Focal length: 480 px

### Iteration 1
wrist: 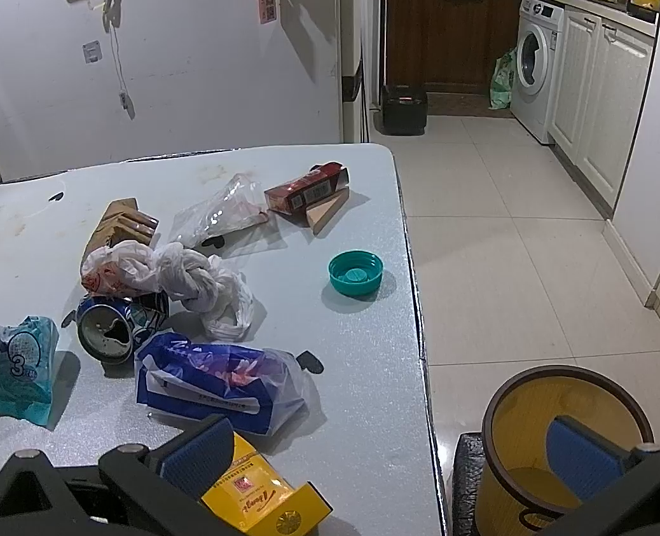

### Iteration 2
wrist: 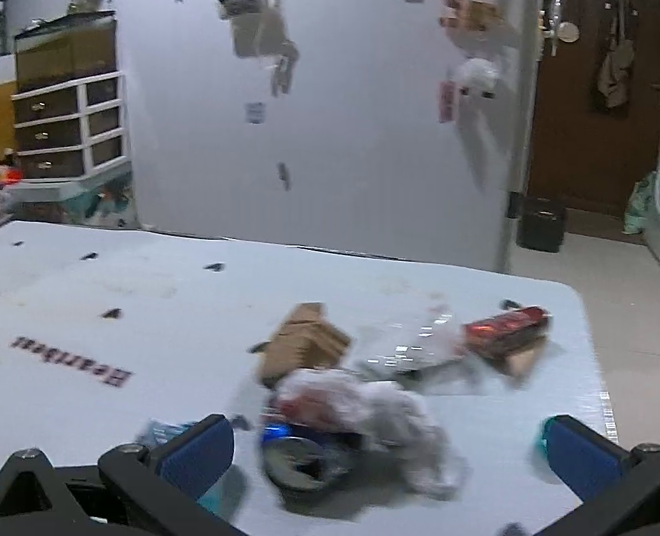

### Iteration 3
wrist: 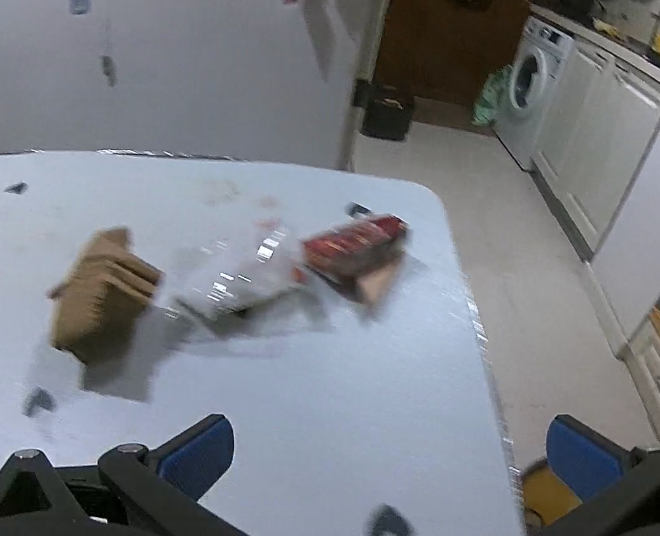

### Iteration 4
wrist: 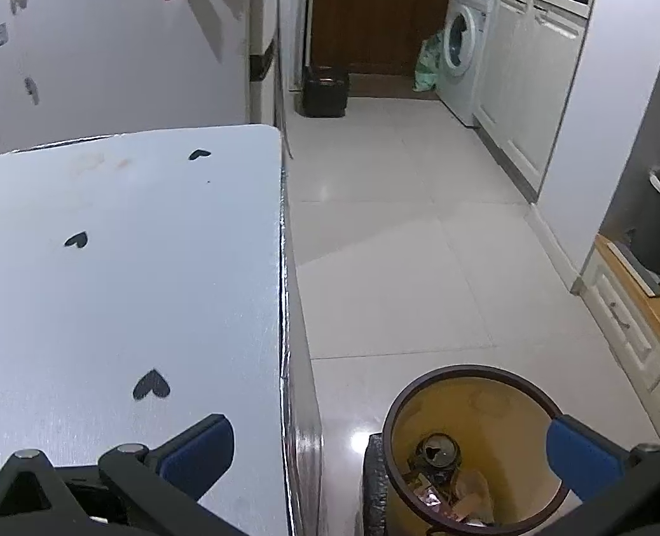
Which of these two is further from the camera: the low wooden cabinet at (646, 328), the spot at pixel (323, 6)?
The spot at pixel (323, 6).
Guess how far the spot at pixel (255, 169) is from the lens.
0.535 m.
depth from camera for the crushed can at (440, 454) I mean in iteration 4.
0.667 m.
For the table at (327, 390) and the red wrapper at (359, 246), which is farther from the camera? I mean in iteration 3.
The red wrapper.
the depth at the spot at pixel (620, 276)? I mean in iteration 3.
1.520 m.
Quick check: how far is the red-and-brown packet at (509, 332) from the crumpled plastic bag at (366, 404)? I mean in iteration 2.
0.203 m.
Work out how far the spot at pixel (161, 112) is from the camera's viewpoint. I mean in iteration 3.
1.065 m.
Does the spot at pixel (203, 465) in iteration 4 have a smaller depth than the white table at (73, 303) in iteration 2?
Yes.
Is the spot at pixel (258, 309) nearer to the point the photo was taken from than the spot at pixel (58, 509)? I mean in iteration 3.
No.
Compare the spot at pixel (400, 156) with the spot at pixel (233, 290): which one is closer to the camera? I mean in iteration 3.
The spot at pixel (233, 290).
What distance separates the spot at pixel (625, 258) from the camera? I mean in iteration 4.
1.253 m.
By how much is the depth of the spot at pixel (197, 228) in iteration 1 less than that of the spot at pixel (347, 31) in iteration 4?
2.425 m.
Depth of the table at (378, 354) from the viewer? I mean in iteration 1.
0.376 m.
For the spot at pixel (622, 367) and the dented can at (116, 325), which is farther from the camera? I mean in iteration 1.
The spot at pixel (622, 367).
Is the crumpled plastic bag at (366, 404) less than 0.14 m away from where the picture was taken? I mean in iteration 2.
No.
